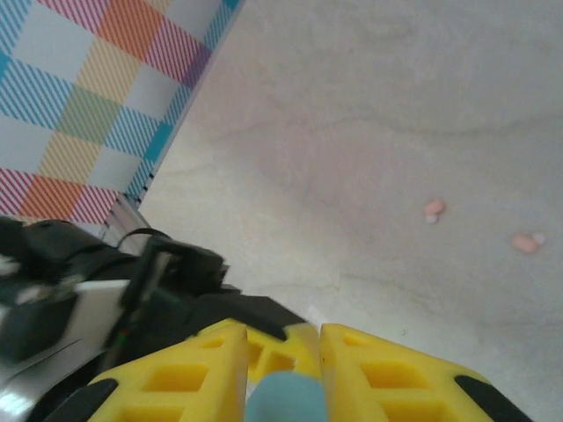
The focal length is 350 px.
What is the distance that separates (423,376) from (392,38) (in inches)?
18.22

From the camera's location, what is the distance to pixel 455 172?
0.371 meters

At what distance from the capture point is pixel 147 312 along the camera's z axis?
0.479 feet

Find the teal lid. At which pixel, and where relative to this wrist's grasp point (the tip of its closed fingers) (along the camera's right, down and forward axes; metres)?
[283, 400], offset (0.000, 0.023, 0.013)

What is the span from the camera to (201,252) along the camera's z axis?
0.170m

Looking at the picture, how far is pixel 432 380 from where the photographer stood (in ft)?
0.201

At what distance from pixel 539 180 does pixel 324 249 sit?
0.237 m

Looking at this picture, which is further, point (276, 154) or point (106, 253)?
point (276, 154)

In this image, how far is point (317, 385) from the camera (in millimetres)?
115

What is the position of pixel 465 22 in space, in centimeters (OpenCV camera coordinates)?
(21.3, -21.5, 38.7)

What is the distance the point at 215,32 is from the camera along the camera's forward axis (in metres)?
0.683

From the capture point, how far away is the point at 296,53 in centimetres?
51.9

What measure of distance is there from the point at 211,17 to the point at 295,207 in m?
0.440

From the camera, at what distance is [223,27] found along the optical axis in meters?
0.690

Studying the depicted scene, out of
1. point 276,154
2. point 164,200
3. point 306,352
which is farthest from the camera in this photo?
point 164,200

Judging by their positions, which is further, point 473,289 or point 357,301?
point 357,301

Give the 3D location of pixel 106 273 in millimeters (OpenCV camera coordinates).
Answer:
(-93, 34, 187)

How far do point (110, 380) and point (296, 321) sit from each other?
9.2cm
